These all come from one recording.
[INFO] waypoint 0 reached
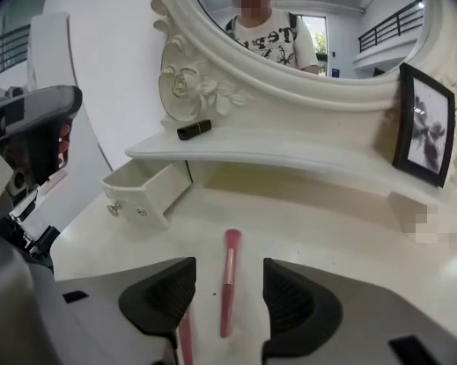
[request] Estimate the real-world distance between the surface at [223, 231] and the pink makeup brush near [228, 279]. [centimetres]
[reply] 6.5
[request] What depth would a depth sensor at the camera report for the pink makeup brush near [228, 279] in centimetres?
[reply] 12.2
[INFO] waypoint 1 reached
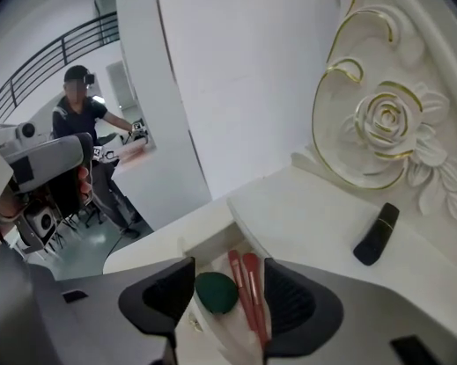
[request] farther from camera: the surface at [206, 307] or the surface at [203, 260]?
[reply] surface at [203, 260]
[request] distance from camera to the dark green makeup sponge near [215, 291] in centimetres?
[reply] 12.3
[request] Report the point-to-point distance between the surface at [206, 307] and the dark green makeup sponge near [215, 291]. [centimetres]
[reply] 2.1
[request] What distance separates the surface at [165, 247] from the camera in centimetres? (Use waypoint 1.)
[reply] 23.0
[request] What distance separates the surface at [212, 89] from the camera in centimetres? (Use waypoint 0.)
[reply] 22.9
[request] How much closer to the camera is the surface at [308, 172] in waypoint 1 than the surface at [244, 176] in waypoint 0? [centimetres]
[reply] 9.7
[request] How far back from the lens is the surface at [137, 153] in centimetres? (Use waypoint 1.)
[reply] 105.3
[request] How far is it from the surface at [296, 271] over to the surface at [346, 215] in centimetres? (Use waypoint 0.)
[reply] 17.8
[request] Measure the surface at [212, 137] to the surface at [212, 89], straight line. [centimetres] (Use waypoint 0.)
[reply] 10.5
